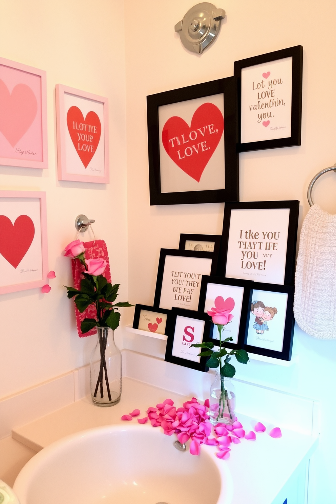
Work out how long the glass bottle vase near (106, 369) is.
approximately 21 centimeters

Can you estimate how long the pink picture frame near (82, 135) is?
approximately 24 centimeters

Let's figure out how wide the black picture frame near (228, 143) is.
approximately 23 centimeters

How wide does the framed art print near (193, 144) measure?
approximately 23 centimeters

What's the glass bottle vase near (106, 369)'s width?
approximately 8 centimeters

